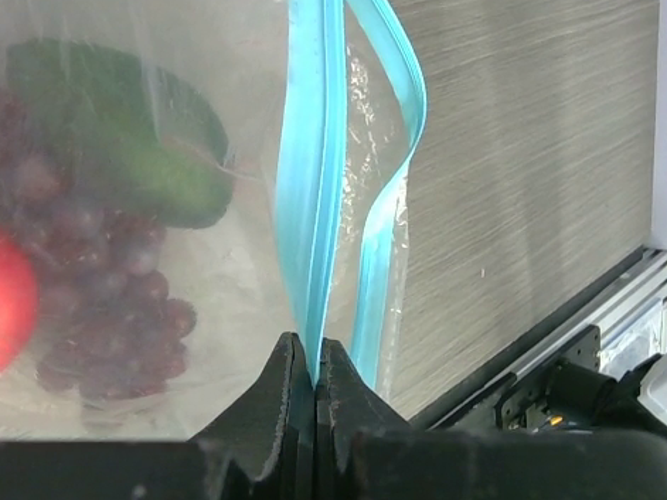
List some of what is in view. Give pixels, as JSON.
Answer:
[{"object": "blue zipper strip", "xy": [312, 217]}]

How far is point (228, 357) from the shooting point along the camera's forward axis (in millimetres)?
361

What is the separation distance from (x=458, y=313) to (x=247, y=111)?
0.908ft

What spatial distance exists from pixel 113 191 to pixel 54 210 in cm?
3.3

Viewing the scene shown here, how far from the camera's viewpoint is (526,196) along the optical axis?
550 mm

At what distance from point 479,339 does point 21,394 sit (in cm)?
39.9

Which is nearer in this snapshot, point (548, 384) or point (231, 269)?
point (231, 269)

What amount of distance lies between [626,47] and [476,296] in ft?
1.115

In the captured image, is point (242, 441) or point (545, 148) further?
point (545, 148)

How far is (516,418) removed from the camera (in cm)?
59.2

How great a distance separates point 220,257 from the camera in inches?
13.93

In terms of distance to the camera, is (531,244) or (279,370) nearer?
(279,370)

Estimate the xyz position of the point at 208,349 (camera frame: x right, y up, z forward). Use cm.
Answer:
(-8.0, -6.4, 35.4)

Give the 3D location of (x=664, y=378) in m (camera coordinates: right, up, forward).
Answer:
(0.296, -0.115, 0.492)

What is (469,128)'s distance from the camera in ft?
1.572

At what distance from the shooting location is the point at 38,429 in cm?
30.2

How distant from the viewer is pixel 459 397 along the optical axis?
54.1 cm

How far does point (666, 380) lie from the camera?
0.489 meters
